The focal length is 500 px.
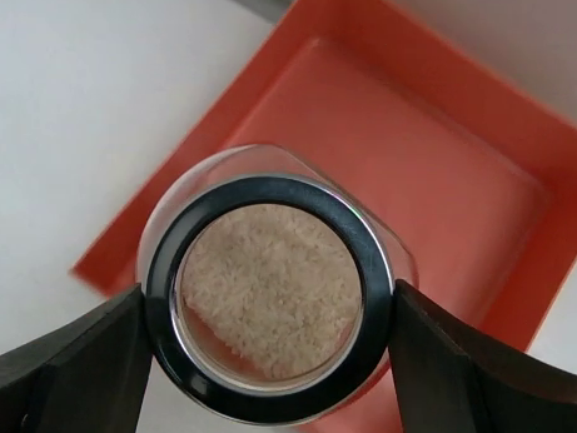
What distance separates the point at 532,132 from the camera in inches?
10.74

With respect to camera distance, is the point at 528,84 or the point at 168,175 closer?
the point at 168,175

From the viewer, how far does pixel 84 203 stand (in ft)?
0.901

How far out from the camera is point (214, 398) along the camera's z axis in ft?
0.421

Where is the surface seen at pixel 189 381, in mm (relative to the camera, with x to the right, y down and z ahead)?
(-26, 43, 129)

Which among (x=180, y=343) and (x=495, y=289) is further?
(x=495, y=289)

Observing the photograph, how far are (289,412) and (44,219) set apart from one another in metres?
0.202

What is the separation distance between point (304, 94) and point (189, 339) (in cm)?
20.3

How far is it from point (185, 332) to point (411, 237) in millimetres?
183

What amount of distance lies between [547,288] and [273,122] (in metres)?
0.174

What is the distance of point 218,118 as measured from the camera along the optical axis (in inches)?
10.15

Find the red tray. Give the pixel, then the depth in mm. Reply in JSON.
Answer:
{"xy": [449, 162], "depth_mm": 297}

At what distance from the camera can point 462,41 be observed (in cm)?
28.3

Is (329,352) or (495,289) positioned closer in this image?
(329,352)

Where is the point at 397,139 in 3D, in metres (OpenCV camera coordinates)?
(0.065, -0.046, 0.298)

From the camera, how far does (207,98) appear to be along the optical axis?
29.5 cm

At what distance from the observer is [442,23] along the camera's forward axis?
0.279 m

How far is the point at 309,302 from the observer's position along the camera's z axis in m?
0.135
